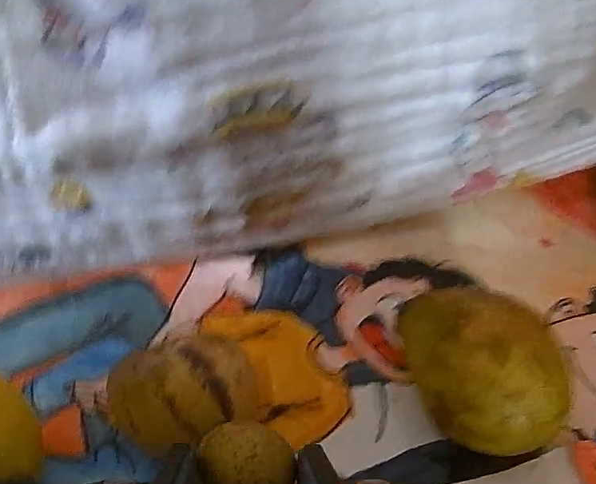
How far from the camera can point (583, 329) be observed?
0.251 metres

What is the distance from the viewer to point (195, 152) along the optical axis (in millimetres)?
218

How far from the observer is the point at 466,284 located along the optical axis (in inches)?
10.89

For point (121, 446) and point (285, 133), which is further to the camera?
point (285, 133)

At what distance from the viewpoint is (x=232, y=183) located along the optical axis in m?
0.230

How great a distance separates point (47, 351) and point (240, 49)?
0.483ft

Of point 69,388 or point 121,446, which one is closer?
point 121,446

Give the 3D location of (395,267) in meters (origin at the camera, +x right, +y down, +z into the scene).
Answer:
(0.046, 0.012, 0.281)

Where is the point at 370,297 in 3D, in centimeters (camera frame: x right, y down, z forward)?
(3.3, 2.5, 26.8)

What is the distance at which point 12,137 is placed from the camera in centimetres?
20.1

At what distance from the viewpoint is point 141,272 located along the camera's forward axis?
27.7 cm

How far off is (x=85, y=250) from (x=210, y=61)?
9.6cm

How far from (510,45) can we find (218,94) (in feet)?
0.393

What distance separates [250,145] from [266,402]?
0.097 m

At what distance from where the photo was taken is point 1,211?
21.8cm

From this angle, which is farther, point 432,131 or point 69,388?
point 432,131

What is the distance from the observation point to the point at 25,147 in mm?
204
